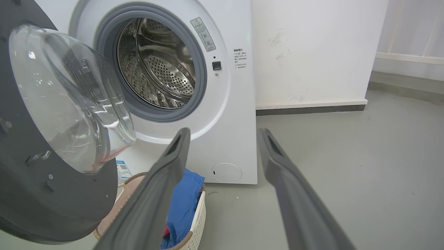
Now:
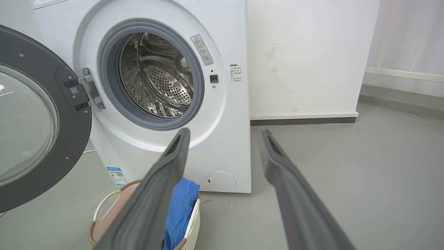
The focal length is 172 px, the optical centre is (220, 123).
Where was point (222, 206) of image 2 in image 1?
[228, 198]
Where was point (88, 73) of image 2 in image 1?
[85, 64]
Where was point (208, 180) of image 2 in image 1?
[213, 172]
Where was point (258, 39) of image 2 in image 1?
[263, 24]
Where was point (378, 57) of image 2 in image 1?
[389, 41]
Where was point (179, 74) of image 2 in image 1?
[180, 63]
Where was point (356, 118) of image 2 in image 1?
[365, 106]
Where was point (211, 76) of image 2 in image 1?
[213, 63]
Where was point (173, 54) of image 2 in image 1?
[174, 42]
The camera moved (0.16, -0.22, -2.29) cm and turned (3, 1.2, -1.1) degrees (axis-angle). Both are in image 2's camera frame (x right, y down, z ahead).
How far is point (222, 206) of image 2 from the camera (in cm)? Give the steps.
In image 1: (228, 198)
Lens distortion: small
Without the rotation = (228, 198) rotated by (-3, -1.2, 1.1) degrees = (223, 209)
Disparity in y = 209 − 206 = 3 px, too small to triangulate
Estimated depth ≈ 66.7 cm
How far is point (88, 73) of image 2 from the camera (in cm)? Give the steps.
In image 1: (85, 64)
Lens distortion: small
Without the rotation = (85, 64) rotated by (-3, -1.2, 1.1) degrees = (83, 70)
Disparity in x = 83 − 88 = -5 px, too small to triangulate
Estimated depth ≈ 54.4 cm
